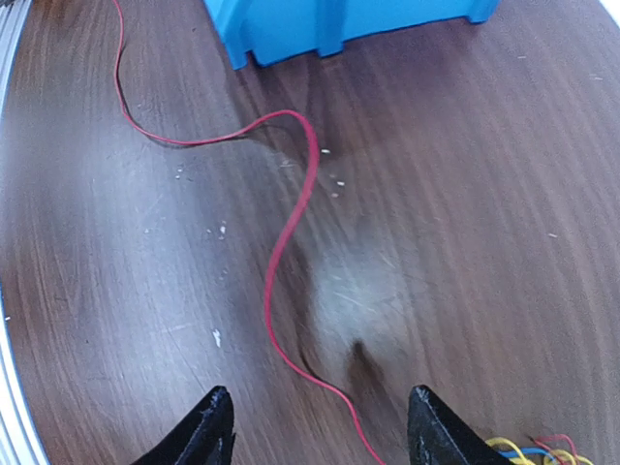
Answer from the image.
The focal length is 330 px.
I'd like the distance from the camera to pixel 251,311. (in cm)
Answer: Approx. 17.6 cm
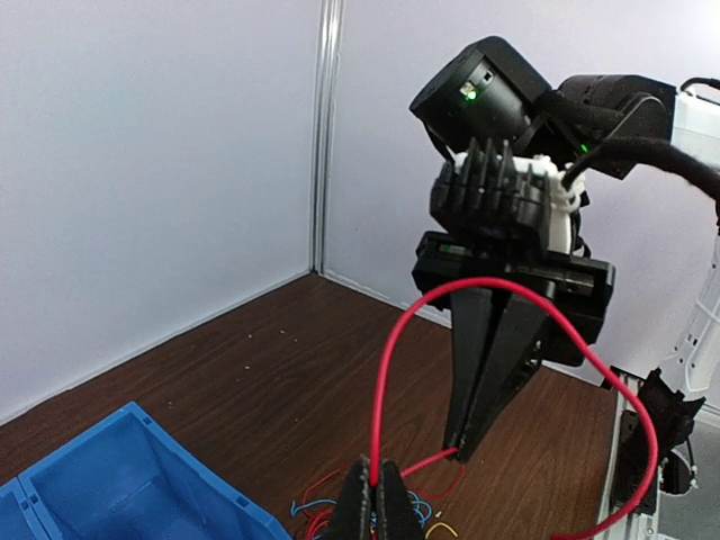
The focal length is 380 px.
I'd like the distance from the camera to pixel 54,312. (in cm)
Answer: Approx. 43.4 cm
